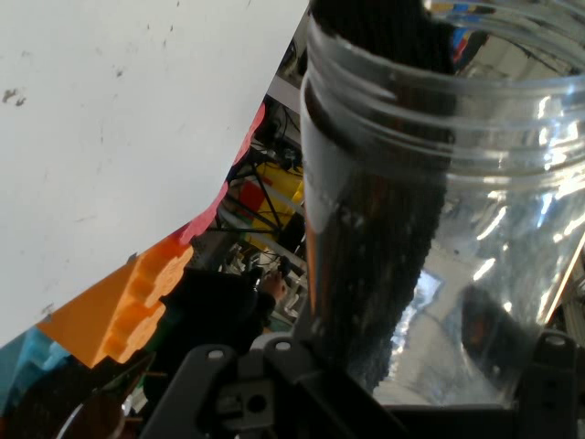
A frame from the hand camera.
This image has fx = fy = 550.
<question>What distance is the linkage seen at (x=273, y=385) from the camera at, in centimetres? Just the number.</question>
<answer>12.3</answer>
<question>What's the as-the-crow-flies distance from the surface at (x=185, y=54) to the linkage seen at (x=273, y=385), in centimetres? Just the number.</question>
<answer>35.8</answer>
<question>So how far away from us is the surface at (x=37, y=290) in this picture, in centimetres? Just the number.</question>
<answer>43.2</answer>
<question>In this image, is the surface at (x=10, y=301) over 80 cm away from the camera?</question>
<answer>no</answer>
<question>How far is it from the surface at (x=10, y=301) over to the surface at (x=103, y=98), in centimetres? Just the number.</question>
<answer>16.6</answer>
